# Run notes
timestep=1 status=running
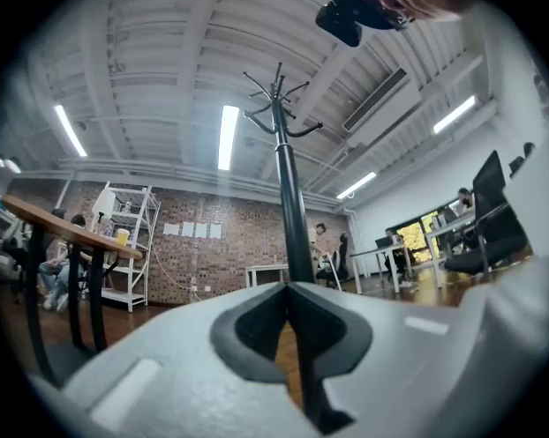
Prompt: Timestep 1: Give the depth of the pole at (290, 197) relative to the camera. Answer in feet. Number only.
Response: 0.8

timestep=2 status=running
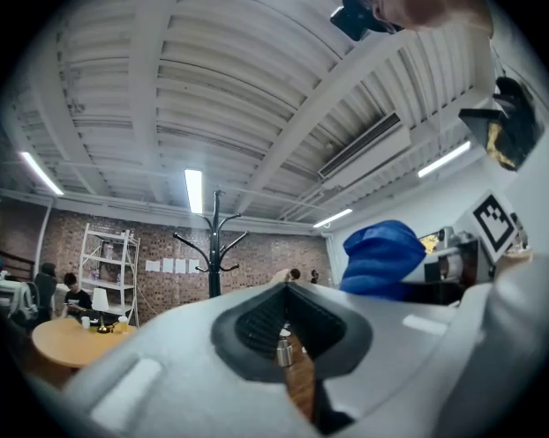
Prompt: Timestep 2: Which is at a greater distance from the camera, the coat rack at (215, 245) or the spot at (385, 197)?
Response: spot at (385, 197)

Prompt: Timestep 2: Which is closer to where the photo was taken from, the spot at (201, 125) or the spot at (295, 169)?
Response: spot at (201, 125)

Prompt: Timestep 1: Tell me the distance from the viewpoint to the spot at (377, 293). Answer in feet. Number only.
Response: 4.6

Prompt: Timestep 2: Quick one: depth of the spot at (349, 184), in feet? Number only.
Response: 7.1

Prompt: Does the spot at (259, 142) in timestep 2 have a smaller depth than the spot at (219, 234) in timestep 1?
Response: Yes

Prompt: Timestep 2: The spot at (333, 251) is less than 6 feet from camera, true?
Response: No

